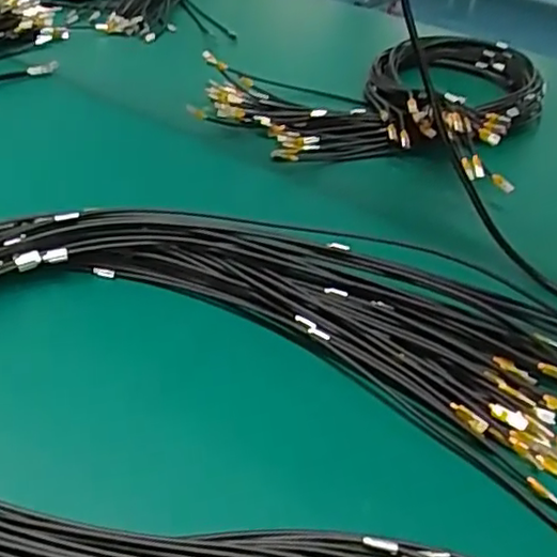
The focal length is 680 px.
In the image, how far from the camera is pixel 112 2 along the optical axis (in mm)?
1046

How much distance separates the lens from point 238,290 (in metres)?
0.498

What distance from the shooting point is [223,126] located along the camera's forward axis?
751 millimetres

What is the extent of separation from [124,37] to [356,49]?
730 millimetres

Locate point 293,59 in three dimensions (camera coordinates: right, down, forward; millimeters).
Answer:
(34, -499, 1560)

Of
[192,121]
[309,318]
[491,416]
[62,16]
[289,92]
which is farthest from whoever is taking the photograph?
[62,16]

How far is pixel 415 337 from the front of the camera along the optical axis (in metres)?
0.463

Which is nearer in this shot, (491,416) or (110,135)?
(491,416)

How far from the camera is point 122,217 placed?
0.512m

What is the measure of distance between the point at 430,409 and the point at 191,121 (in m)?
0.452

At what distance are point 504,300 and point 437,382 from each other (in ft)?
0.328

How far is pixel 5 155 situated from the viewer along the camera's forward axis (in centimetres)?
77.2

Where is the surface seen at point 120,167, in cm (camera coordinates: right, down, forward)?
(-18.4, -12.9, 79.0)

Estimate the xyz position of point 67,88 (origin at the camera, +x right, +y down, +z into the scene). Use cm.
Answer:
(-25.0, -22.6, 80.7)

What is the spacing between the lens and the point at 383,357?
45.5 centimetres

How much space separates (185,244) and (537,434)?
0.274 metres

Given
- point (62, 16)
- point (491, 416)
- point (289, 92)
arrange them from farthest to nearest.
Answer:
point (62, 16) > point (289, 92) > point (491, 416)

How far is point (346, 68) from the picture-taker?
1.591 meters

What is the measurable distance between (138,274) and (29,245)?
82mm

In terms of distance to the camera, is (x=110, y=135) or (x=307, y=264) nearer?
(x=307, y=264)

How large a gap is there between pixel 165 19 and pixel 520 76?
522 mm

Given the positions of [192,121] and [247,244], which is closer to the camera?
[247,244]

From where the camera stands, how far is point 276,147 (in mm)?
726
